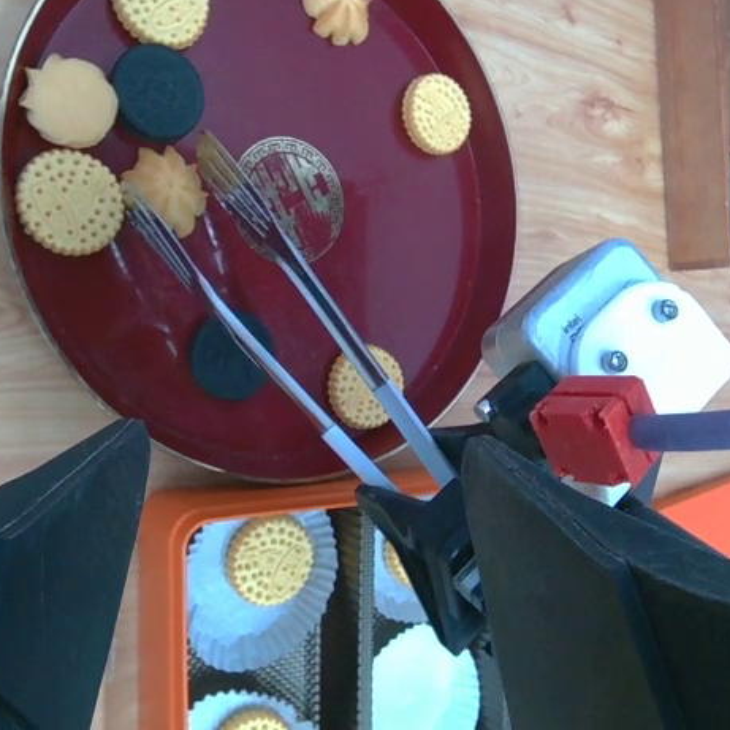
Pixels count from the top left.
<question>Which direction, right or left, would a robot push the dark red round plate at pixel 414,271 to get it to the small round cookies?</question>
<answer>left</answer>
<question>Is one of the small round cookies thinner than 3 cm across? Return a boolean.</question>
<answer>false</answer>
